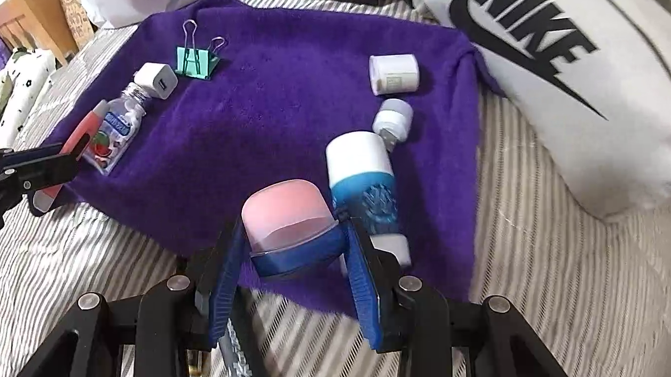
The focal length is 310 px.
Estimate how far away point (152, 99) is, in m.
0.257
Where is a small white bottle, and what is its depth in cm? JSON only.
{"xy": [154, 80], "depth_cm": 24.6}
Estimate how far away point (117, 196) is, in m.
0.213
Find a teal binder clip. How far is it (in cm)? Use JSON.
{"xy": [195, 64], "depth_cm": 26.5}
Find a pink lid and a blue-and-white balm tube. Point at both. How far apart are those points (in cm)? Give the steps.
Pink lid: at (286, 214), depth ≈ 11.2 cm
Blue-and-white balm tube: at (358, 160), depth ≈ 15.9 cm
Gap in the image plane ≈ 4.1 cm
Depth gap = 15.9 - 11.2 = 4.7 cm
Total distance = √(gap in the image plane² + depth gap²) = √(4.1² + 4.7²) = 6.2 cm
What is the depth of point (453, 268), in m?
0.123
